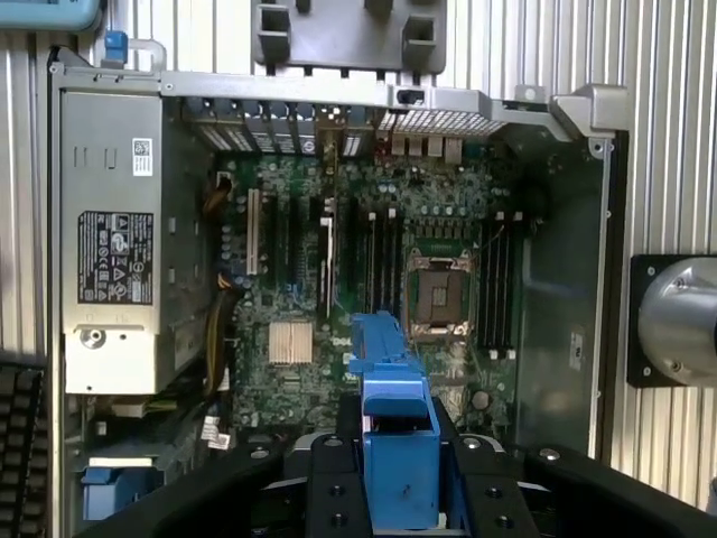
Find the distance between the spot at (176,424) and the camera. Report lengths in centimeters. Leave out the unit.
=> 38.7
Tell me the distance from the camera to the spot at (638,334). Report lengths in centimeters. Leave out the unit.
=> 52.3
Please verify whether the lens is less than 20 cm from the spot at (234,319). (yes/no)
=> no
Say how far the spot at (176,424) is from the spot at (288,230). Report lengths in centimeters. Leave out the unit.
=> 21.1
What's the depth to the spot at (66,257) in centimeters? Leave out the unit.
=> 30.2
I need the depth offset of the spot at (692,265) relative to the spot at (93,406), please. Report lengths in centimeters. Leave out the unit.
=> 15.9
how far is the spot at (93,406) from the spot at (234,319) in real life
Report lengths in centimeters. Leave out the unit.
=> 15.1
